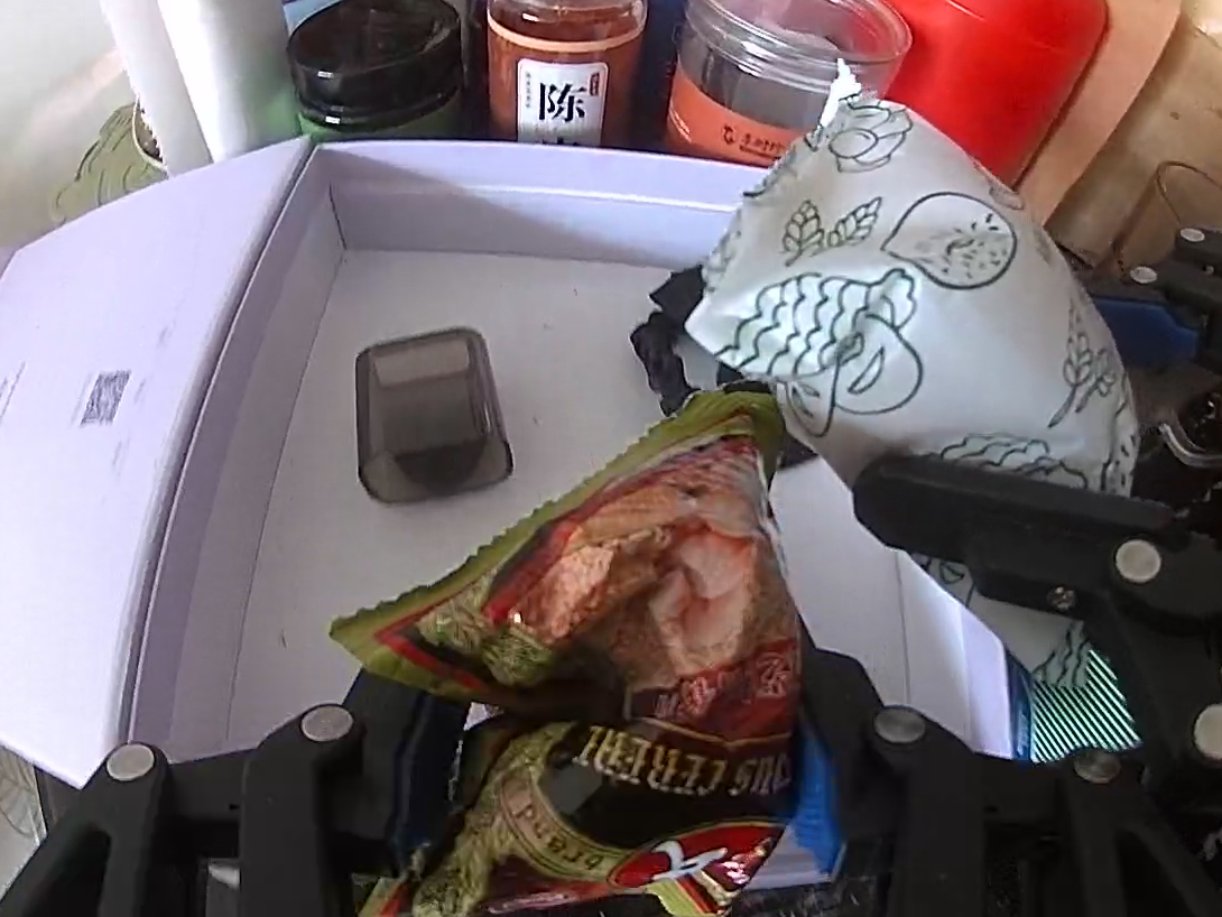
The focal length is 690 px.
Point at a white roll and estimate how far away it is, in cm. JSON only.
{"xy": [222, 19], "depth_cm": 20.8}
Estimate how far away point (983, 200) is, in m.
0.097
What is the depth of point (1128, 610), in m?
0.073
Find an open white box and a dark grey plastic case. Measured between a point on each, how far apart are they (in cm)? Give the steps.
Open white box: at (267, 535), depth ≈ 21.0 cm
Dark grey plastic case: at (429, 417), depth ≈ 20.2 cm
Difference across the image ≈ 7.4 cm
Depth difference = 21.0 − 20.2 = 0.8 cm
Total distance = √(difference across the image² + depth difference²) = √(7.4² + 0.8²) = 7.4 cm
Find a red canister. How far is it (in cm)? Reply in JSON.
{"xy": [984, 19], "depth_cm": 20.4}
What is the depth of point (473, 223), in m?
0.265
